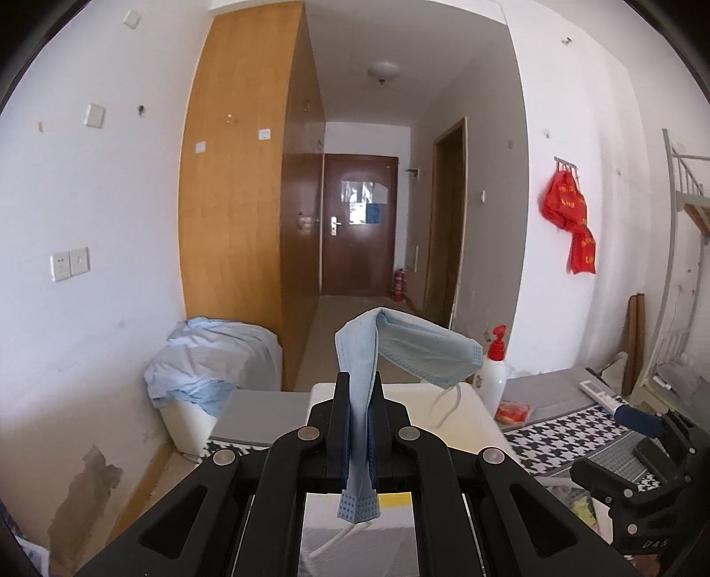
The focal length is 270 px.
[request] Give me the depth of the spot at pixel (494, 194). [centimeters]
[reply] 149.5
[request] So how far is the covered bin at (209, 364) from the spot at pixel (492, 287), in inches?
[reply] 64.3
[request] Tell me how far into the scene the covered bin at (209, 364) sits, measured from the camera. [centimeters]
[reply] 101.0
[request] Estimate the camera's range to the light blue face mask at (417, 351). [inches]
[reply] 5.2
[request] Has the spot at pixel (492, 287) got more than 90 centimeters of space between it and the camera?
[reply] yes
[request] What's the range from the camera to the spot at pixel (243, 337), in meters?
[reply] 1.232
